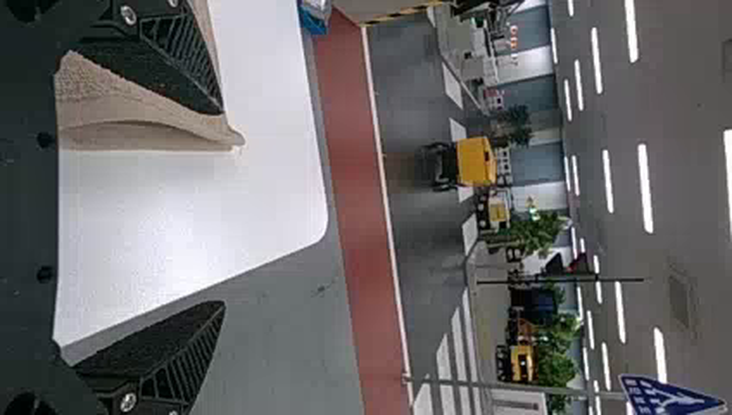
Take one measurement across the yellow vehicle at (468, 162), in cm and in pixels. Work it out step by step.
True size ≈ 75.1 cm
Endpoints: (435, 168), (495, 159)
Size in the image = √((495 - 435)² + (168 - 159)²) = 61 px
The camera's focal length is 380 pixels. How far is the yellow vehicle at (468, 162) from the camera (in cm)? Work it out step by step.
Depth = focal length × true size / size in the image = 380 × 75.1 / 61 = 467.8 cm
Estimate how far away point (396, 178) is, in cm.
341.3
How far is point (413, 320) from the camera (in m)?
3.450
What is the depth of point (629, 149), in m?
5.816
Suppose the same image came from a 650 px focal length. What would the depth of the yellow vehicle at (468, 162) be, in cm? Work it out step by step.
Depth = focal length × true size / size in the image = 650 × 75.1 / 61 = 800.2 cm
